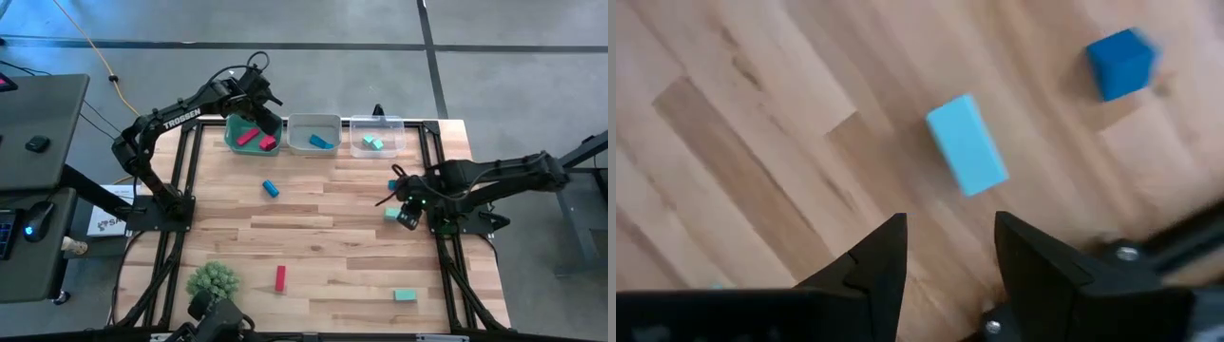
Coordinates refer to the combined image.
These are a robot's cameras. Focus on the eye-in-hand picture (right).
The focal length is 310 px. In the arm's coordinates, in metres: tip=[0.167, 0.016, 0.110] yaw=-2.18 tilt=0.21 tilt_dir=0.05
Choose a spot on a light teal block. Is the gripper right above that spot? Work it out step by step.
Light teal block: at (967, 144)
Where the gripper would land: (961, 173)
Gap right in the picture ≈ 0.003 m
Gap up in the picture ≈ 0.019 m
Picture right, in the arm's axes = (cos(yaw), sin(yaw)) = (cos(-2.18), sin(-2.18)) = (-0.572, -0.820)
Picture up, in the arm's axes = (-sin(yaw), cos(yaw)) = (0.820, -0.572)
Move = gap right × picture right + gap up × picture up = 0.003 × (-0.572, -0.820) + 0.019 × (0.820, -0.572) = (0.014, -0.013) m
New position = tip + move = (0.167, 0.016) + (0.014, -0.013) = (0.181, 0.003) m
Distance to move = √(0.014² + (-0.013)²) = 0.019 m
Lined up (within 0.02 m)? 0.019 < 0.02, so yes
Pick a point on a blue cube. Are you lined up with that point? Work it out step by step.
Blue cube: at (1121, 63)
Where the gripper would land: (961, 173)
Gap right in the picture ≈ 0.098 m
Gap up in the picture ≈ 0.071 m
Picture right, in the arm's axes = (cos(yaw), sin(yaw)) = (cos(-2.18), sin(-2.18)) = (-0.572, -0.820)
Picture up, in the arm's axes = (-sin(yaw), cos(yaw)) = (0.820, -0.572)
Move = gap right × picture right + gap up × picture up = 0.098 × (-0.572, -0.820) + 0.071 × (0.820, -0.572) = (0.002, -0.121) m
New position = tip + move = (0.167, 0.016) + (0.002, -0.121) = (0.169, -0.105) m
Distance to move = √(0.002² + (-0.121)²) = 0.121 m
Lined up (within 0.02 m)? 0.121 ≥ 0.02, so no
